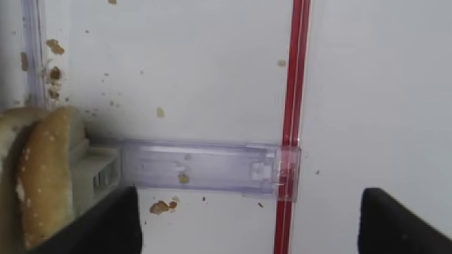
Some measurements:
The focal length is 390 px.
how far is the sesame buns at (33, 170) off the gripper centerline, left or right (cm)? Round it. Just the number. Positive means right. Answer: -10
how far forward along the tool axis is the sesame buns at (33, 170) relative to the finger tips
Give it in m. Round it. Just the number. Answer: 0.06
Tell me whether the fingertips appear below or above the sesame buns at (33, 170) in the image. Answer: below
